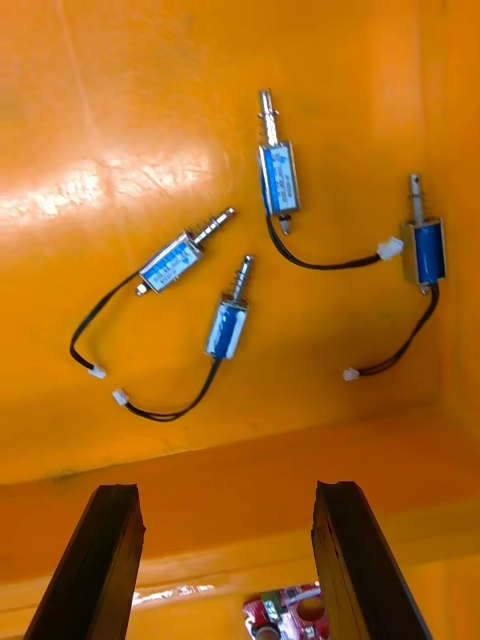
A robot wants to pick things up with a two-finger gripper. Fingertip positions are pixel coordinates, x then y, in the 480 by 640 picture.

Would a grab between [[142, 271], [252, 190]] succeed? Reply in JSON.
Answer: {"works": false, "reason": "finger_hits_object"}

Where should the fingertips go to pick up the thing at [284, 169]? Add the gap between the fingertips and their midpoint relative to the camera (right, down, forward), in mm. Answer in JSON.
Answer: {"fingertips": [[236, 189], [315, 176]], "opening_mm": 37, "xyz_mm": [21, -59, 183]}

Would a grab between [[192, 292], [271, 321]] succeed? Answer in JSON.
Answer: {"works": true}

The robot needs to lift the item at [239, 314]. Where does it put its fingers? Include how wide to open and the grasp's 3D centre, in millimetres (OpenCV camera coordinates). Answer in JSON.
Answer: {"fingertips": [[197, 294], [267, 314]], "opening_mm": 37, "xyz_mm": [1, -3, 201]}

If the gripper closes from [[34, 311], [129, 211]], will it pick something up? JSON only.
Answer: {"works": false, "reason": "misses"}

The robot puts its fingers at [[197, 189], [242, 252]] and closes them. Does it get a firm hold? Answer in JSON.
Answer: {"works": false, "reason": "slips"}

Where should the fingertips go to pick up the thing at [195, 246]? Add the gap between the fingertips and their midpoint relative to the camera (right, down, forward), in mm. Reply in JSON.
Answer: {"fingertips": [[165, 216], [214, 274]], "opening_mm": 36, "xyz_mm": [-20, -31, 192]}

